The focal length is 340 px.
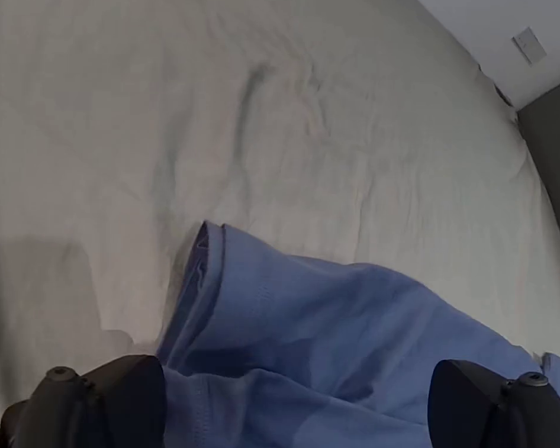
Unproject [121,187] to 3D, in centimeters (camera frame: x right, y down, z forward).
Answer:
(-7.8, -1.7, 15.5)

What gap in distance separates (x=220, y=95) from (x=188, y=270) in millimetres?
126

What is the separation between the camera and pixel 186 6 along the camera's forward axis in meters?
0.233

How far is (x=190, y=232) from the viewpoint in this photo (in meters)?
0.169

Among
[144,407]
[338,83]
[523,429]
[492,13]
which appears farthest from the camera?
[492,13]

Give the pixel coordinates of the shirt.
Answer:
(315, 365)

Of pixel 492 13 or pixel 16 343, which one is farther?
pixel 492 13

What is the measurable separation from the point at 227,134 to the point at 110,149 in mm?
76

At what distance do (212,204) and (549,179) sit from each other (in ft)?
4.520

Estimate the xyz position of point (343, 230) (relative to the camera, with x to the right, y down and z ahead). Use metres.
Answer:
(0.045, 0.005, 0.237)

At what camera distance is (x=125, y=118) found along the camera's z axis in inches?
6.65

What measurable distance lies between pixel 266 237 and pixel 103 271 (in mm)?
93

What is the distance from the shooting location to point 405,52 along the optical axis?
531 millimetres

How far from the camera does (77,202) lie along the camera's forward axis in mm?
139

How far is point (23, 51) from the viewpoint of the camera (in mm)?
140

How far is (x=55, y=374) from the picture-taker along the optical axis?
0.226ft

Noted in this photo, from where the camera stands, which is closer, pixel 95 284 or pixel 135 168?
pixel 95 284

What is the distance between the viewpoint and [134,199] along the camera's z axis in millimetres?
156
